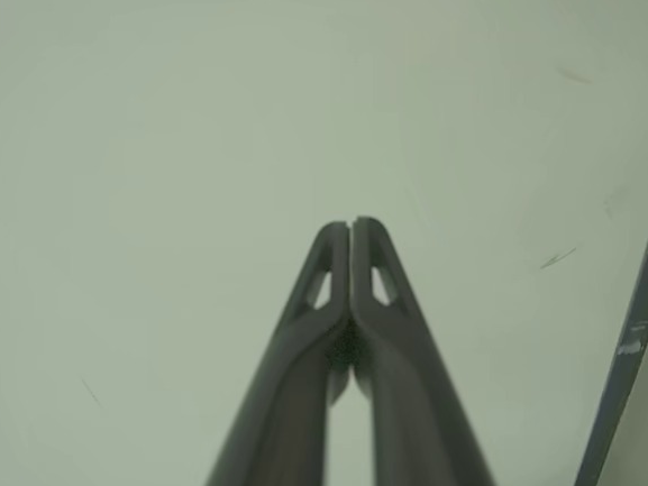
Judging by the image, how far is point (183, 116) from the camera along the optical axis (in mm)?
538

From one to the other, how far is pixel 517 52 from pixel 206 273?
418 mm

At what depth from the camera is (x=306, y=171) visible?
594mm

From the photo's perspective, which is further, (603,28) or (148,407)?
(148,407)

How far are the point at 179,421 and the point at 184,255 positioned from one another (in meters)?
0.31

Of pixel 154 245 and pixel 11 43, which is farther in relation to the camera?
pixel 154 245

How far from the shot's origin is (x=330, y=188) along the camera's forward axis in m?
0.61

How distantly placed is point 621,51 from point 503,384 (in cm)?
53.0

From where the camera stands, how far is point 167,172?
57.3cm

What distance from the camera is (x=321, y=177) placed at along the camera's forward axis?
1.976ft

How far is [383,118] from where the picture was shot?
0.57 m

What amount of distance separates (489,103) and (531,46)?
6.8cm

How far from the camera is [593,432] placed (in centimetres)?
99.8

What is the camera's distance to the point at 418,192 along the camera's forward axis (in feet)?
2.07

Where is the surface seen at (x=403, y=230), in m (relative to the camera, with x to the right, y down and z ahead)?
(0.096, -0.014, 0.661)

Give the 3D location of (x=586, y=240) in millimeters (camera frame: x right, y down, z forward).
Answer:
(336, -2, 706)

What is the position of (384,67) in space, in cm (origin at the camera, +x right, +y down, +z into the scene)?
(6.0, -16.9, 53.2)

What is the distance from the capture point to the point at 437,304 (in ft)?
2.45

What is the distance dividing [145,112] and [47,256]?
214 millimetres

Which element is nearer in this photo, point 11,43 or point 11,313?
point 11,43

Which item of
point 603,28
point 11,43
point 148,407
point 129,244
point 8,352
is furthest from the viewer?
point 148,407

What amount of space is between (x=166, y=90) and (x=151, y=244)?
0.613 feet

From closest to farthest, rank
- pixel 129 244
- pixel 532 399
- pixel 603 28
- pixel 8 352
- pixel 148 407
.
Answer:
pixel 603 28 < pixel 129 244 < pixel 8 352 < pixel 148 407 < pixel 532 399
